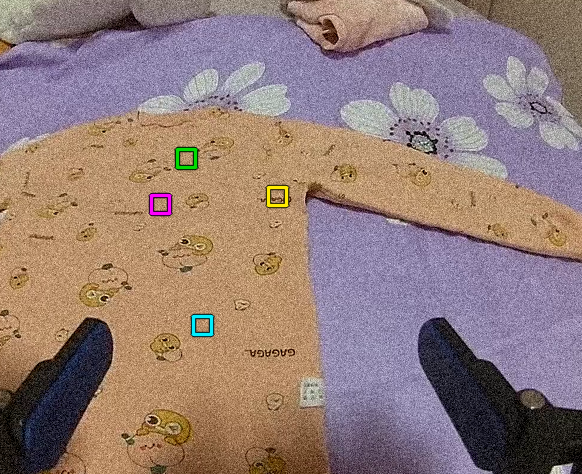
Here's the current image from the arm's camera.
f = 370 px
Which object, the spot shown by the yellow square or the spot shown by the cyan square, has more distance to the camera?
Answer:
The spot shown by the yellow square.
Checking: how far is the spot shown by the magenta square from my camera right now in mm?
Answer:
356 mm.
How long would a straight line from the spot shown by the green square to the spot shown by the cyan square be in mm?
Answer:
220 mm.
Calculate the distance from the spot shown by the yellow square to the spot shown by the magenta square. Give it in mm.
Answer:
121 mm.
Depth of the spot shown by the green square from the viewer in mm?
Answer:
408 mm.
